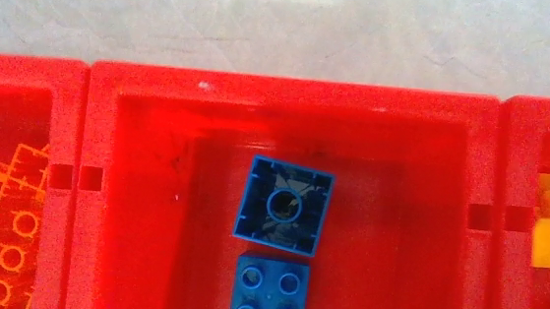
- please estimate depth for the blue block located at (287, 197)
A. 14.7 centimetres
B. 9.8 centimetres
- A. 14.7 centimetres
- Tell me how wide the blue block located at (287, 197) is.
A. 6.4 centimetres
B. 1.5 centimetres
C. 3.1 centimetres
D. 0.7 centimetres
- C. 3.1 centimetres
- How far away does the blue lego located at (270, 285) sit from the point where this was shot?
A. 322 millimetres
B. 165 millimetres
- B. 165 millimetres
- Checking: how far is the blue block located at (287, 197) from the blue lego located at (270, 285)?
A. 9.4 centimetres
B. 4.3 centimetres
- B. 4.3 centimetres
